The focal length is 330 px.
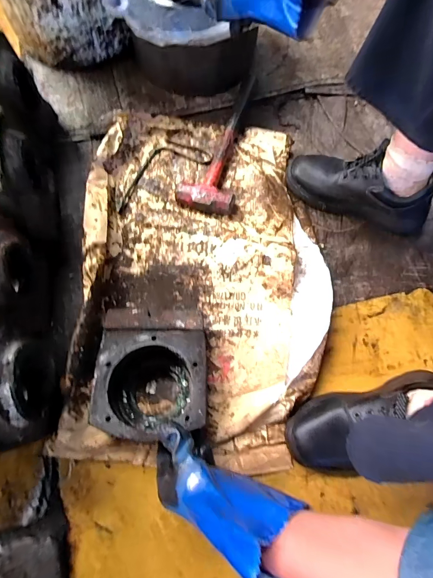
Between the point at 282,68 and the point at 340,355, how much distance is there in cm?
63.6

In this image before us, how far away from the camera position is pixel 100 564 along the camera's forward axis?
459 millimetres

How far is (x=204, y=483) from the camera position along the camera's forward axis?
0.36 meters

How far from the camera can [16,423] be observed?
392 mm

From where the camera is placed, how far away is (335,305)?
58.5cm

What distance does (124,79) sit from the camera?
2.326 ft

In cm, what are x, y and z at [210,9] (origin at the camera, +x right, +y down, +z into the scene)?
(-0.9, -38.5, 45.2)

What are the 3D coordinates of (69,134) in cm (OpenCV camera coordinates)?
(-30.8, -32.4, 68.4)

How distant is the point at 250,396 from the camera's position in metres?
0.52

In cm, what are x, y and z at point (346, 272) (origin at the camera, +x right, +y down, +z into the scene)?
(24.1, -3.0, 61.2)

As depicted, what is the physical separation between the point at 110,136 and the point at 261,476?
25.76 inches

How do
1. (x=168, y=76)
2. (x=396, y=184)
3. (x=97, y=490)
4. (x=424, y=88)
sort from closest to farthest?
(x=424, y=88) → (x=97, y=490) → (x=396, y=184) → (x=168, y=76)

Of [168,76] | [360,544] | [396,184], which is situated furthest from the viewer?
[168,76]

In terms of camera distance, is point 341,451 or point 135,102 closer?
point 341,451

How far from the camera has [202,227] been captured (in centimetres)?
61.5

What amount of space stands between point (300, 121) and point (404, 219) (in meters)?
0.30

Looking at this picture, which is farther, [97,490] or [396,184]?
[396,184]

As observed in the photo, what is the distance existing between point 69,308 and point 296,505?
46.3 centimetres

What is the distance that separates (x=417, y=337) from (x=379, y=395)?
6.70 inches

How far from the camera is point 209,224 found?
0.62 m

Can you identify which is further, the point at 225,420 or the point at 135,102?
the point at 135,102

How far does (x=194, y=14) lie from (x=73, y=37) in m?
0.26

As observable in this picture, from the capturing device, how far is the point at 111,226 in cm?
61.6
